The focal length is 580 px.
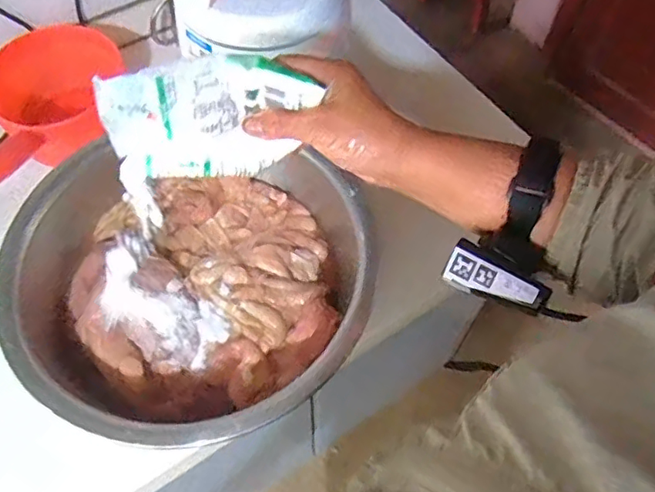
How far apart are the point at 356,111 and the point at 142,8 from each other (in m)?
0.611

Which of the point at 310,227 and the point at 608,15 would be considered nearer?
the point at 310,227

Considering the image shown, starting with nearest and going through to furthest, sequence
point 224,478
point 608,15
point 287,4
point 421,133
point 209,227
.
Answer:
point 421,133 → point 209,227 → point 287,4 → point 224,478 → point 608,15

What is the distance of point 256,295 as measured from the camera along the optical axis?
62.1 centimetres

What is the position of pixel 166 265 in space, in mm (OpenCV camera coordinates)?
(-171, 21, 616)

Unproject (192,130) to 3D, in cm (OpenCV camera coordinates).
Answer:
(-9.7, -8.3, 41.8)

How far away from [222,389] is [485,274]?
12.42 inches

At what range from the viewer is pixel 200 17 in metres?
0.664

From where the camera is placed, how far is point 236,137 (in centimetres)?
43.9

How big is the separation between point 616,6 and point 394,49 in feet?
3.612

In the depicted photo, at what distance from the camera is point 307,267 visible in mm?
653

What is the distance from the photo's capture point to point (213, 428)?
50.3 centimetres

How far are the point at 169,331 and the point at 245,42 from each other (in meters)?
0.332

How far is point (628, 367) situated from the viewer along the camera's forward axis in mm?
218

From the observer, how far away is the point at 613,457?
18.1 centimetres

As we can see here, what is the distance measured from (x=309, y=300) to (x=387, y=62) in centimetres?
42.0

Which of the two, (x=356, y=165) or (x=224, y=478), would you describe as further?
(x=224, y=478)

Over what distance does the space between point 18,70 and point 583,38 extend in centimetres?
173.6

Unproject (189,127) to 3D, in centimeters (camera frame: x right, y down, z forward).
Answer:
(-9.9, -8.5, 41.7)

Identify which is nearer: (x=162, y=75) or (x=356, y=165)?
(x=162, y=75)

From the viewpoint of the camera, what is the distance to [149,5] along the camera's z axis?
34.49 inches

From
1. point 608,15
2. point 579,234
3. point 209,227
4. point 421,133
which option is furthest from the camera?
point 608,15

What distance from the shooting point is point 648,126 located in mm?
2054
